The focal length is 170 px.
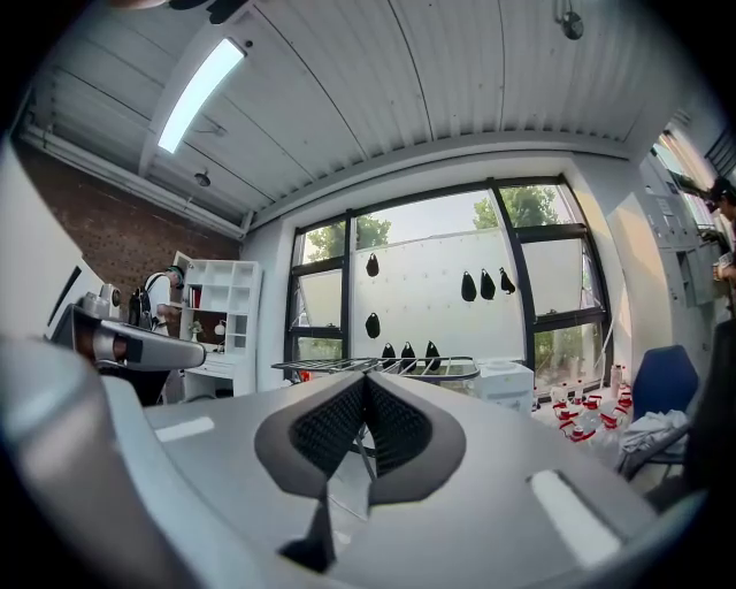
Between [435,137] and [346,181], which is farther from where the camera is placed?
[346,181]

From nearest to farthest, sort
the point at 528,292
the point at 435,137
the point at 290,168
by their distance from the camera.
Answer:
the point at 528,292 → the point at 435,137 → the point at 290,168

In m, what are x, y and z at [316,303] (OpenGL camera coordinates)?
(-0.668, -0.208, -2.210)

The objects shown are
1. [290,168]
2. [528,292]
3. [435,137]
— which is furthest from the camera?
[290,168]

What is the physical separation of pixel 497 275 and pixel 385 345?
1.25 meters

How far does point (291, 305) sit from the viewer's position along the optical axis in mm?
2214

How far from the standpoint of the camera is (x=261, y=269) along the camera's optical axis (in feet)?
7.01

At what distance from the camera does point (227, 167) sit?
4.964ft

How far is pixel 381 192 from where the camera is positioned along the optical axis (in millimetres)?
1841

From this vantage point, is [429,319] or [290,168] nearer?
[429,319]

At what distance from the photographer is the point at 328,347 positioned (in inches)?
78.74

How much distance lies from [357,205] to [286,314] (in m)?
1.69

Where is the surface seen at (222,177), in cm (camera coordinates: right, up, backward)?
(-189.6, 142.6, -164.3)

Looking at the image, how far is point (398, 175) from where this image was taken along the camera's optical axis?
1.62 meters

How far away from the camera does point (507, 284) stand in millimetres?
1295

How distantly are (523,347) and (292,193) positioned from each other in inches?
123.49

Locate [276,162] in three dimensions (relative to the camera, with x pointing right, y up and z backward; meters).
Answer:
(-1.065, 1.448, -1.635)

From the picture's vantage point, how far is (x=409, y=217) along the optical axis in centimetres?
186.3

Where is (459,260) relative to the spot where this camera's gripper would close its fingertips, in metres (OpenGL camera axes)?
(0.881, 0.307, -1.439)

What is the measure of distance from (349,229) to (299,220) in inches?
32.77

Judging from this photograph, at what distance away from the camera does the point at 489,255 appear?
4.700 ft

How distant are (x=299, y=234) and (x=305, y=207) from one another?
0.49 metres

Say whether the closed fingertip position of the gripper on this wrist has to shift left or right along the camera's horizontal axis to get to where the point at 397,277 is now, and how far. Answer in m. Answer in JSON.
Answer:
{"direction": "right", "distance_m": 0.308}

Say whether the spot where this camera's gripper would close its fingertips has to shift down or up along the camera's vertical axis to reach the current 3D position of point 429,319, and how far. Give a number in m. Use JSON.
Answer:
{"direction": "down", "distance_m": 0.246}

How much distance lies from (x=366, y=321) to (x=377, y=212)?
132.3 cm

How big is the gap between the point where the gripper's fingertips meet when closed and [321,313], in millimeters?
2139
